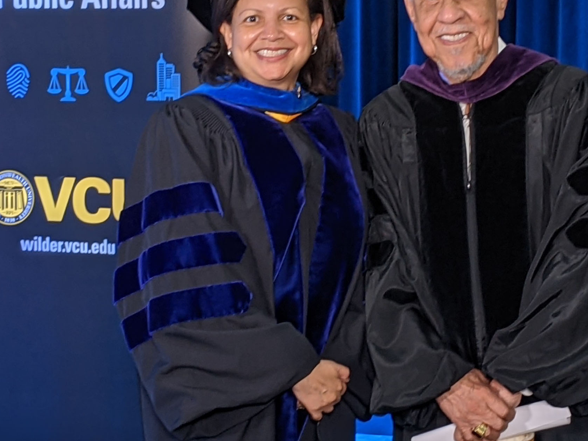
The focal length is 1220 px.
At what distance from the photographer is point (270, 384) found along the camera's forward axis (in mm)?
2372

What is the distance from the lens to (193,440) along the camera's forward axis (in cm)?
246

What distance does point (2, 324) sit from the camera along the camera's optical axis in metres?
3.69

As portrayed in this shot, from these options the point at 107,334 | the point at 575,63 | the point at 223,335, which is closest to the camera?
the point at 223,335

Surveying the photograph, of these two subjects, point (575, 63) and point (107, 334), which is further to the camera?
point (575, 63)

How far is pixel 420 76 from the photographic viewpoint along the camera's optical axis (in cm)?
262

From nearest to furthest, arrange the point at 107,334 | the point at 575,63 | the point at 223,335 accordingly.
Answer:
the point at 223,335, the point at 107,334, the point at 575,63

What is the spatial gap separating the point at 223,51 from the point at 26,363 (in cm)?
148

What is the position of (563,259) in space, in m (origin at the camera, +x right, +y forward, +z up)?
(0.54, 2.41, -0.08)

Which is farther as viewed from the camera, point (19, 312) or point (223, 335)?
point (19, 312)

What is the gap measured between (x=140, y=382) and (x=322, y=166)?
22.9 inches

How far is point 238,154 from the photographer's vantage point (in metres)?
2.46

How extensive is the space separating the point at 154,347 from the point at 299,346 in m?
0.29

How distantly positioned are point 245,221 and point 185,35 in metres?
1.14

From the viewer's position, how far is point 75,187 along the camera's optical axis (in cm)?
358

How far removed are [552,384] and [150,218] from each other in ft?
2.82

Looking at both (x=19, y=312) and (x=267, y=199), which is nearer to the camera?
(x=267, y=199)

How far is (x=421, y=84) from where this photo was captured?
2.60 m

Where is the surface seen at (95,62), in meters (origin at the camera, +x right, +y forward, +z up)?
(-0.56, 3.55, 0.45)

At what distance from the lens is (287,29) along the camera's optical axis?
2504 mm

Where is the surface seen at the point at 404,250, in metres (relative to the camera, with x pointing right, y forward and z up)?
(0.23, 2.52, -0.06)

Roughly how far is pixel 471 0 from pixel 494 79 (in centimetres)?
17

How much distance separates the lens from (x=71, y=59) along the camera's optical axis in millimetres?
3575
